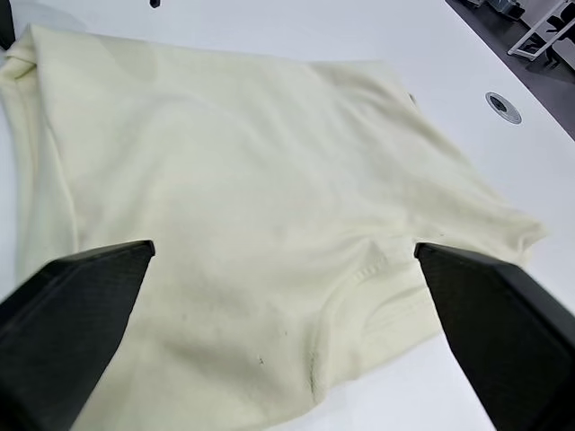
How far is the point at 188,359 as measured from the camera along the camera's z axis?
0.411 feet

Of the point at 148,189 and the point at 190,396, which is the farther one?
the point at 148,189

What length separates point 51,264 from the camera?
0.065m

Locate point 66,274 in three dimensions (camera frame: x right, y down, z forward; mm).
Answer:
(-50, 10, 61)

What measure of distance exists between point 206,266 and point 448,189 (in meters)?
0.215

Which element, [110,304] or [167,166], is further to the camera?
[167,166]

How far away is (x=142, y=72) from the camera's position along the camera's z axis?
0.202 m

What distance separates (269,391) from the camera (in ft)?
0.426

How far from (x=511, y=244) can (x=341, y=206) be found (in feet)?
0.530

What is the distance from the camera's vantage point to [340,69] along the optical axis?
0.279 meters

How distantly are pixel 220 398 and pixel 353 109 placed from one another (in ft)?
0.832

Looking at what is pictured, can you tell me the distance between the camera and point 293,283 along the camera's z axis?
15.8 cm

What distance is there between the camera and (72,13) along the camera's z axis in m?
0.215

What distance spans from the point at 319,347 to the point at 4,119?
0.223 m

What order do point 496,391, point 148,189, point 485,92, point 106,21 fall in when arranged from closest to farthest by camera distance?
1. point 496,391
2. point 148,189
3. point 106,21
4. point 485,92

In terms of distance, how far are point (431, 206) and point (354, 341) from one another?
0.465 feet

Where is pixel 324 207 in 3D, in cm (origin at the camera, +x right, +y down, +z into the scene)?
(2.7, -1.7, 19.6)

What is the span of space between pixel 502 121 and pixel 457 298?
39.7 cm

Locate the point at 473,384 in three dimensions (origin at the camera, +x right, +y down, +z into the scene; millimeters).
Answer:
(48, 39, 69)

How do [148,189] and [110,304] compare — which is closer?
[110,304]

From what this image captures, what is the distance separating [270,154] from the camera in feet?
0.665

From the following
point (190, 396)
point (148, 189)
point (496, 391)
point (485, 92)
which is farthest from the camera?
point (485, 92)

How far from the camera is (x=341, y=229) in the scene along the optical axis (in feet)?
0.630
